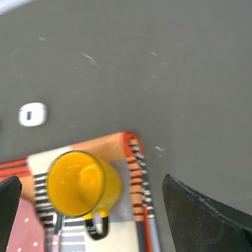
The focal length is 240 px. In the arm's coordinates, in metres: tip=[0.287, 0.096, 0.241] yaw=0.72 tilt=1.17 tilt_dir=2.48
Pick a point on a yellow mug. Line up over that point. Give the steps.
Yellow mug: pixel (82, 183)
Spot straight below the gripper: (156, 198)
Error right in the picture ≈ -0.115 m
Error up in the picture ≈ 0.025 m
Picture right, in the arm's axes = (cos(yaw), sin(yaw)) = (cos(0.72), sin(0.72)) = (0.752, 0.659)
Picture up, in the arm's axes = (-sin(yaw), cos(yaw)) = (-0.659, 0.752)
Move = error right × picture right + error up × picture up = -0.115 × (0.752, 0.659) + 0.025 × (-0.659, 0.752) = (-0.103, -0.057) m
New position = tip + move = (0.287, 0.096) + (-0.103, -0.057) = (0.184, 0.039) m
Distance to move = √((-0.103)² + (-0.057)²) = 0.118 m
Lined up before the move (within 0.02 m)? 0.118 ≥ 0.02, so no
